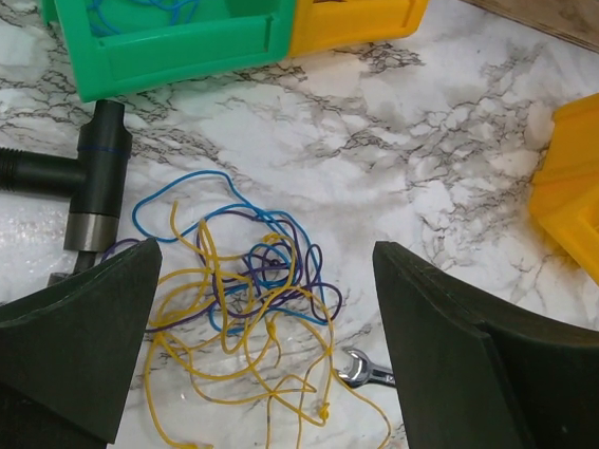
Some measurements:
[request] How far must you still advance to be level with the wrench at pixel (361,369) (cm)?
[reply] 0.8
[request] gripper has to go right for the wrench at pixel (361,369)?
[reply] Yes
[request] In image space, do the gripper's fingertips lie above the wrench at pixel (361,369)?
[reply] Yes
